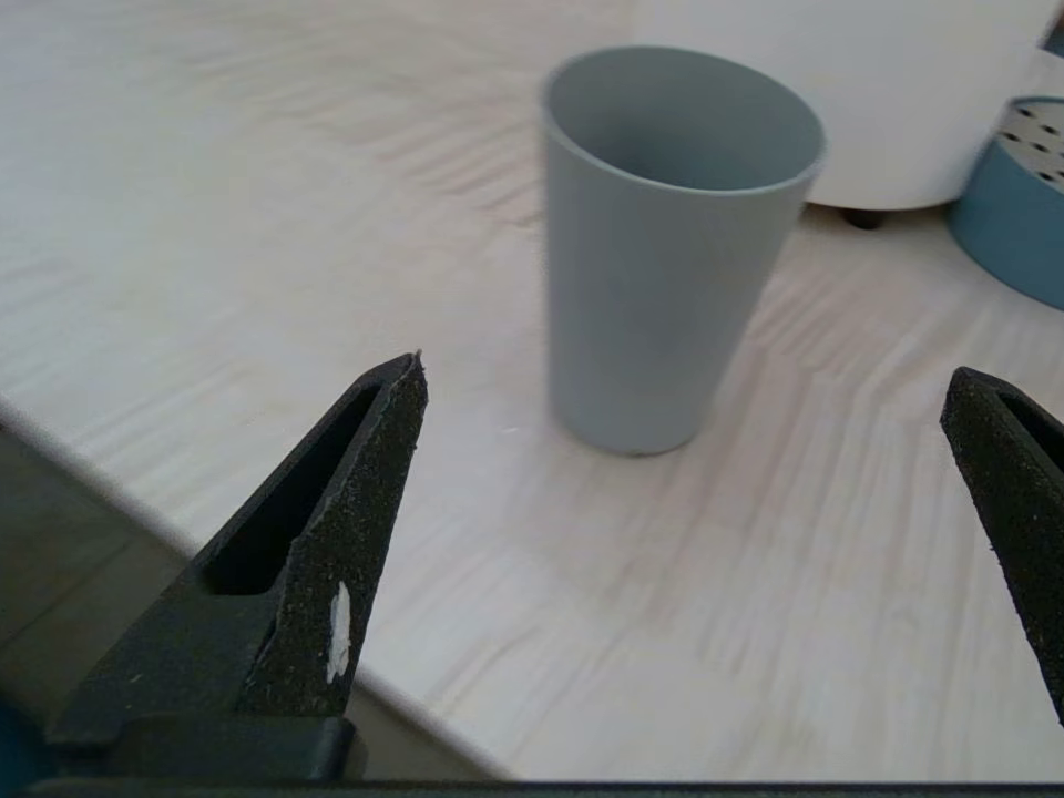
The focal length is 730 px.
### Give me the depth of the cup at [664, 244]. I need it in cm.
18.6 cm

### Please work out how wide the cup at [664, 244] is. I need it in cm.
6.7 cm

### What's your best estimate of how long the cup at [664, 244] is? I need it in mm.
127 mm

